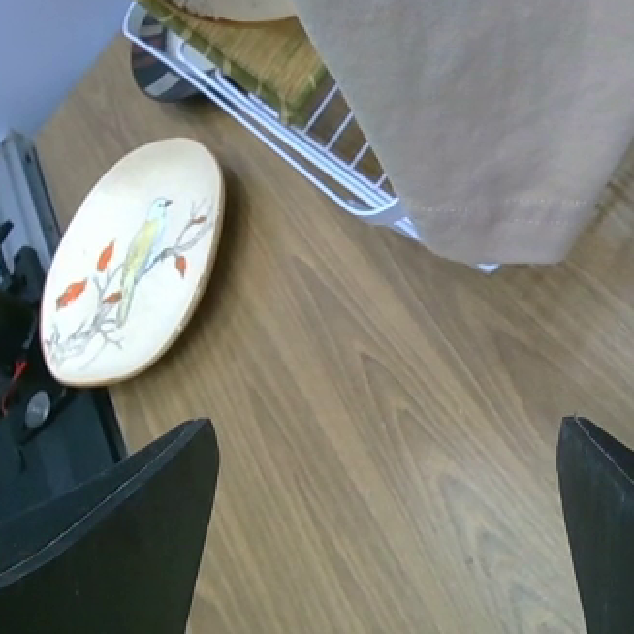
Prompt: Relative to my fingertips, how far to the side is the dish rack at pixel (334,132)? Round it.
Response: The off-center distance of the dish rack from the gripper centerline is 4 cm left.

Prompt: Under 19 cm from my fingertips to the beige garment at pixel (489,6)? (Y/N)
Response: Y

Prompt: Approach-axis distance from fingertips to the dish rack, please. Round it.
Response: The forward offset of the dish rack from the gripper's fingertips along the tool axis is 35 cm.

